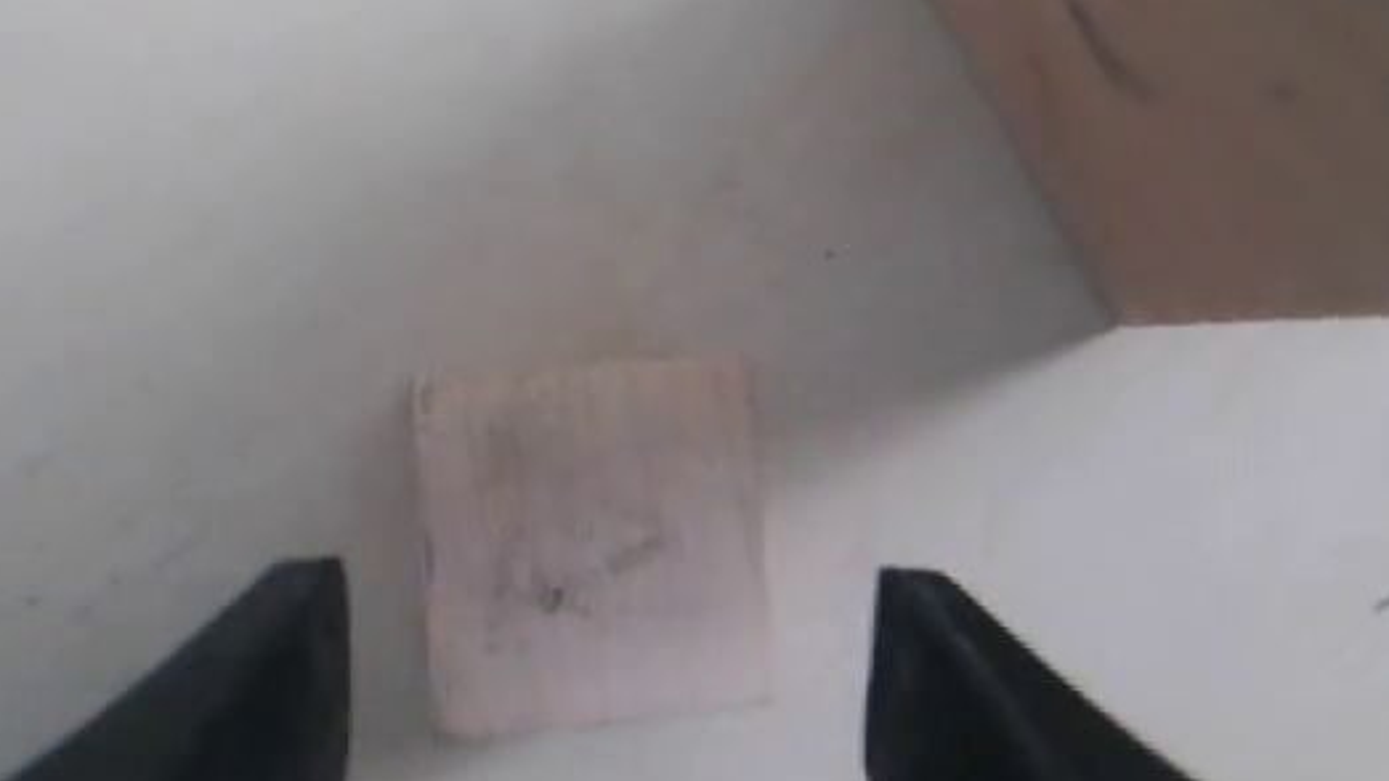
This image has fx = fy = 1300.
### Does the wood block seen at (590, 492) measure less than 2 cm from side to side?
no

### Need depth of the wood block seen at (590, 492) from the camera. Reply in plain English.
Estimated at 14.4 cm.

